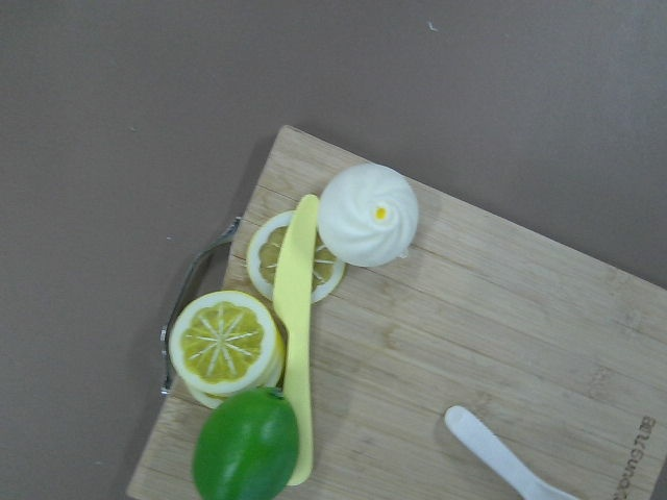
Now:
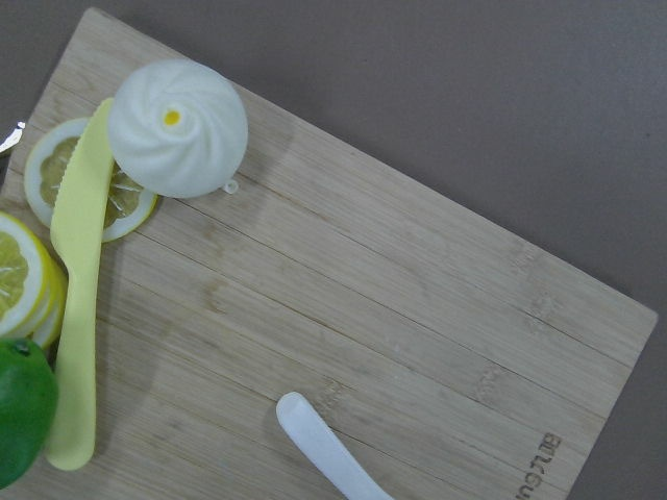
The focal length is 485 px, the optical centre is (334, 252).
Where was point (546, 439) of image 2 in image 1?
[644, 421]
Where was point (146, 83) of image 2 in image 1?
[354, 187]
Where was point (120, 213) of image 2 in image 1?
[319, 281]
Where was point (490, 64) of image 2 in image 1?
[576, 132]
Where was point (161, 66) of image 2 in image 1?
[360, 172]
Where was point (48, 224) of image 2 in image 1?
[269, 296]
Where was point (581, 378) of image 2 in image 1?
[665, 371]
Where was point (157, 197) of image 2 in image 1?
[346, 265]
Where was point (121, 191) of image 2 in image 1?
[320, 264]
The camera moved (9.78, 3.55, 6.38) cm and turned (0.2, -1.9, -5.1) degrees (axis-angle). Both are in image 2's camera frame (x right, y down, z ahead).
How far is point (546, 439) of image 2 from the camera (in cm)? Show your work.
In image 1: (644, 421)
Lens distortion: small
With the camera's turn undone = (644, 421) rotated by (-0.2, 1.9, 5.1) degrees = (651, 455)
Disparity in x = 651 - 546 = 105 px
Pixels from centre = 651 - 334 = 317 px
Depth = (focal length * move right - pixels from centre * move ahead) / disparity = (485 * 9.78 - 317 * 6.38) / 105 = (4743.3 - 2022.46) / 105 = 2720.84 / 105 = 25.9 cm
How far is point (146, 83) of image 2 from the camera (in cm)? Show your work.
In image 1: (354, 187)
Lens distortion: small
With the camera's turn undone = (354, 187) rotated by (-0.2, 1.9, 5.1) degrees = (376, 191)
Disparity in x = 376 - 146 = 230 px
Pixels from centre = 376 - 334 = 42 px
Depth = (focal length * move right - pixels from centre * move ahead) / disparity = (485 * 9.78 - 42 * 6.38) / 230 = (4743.3 - 267.96) / 230 = 4475.34 / 230 = 19.5 cm
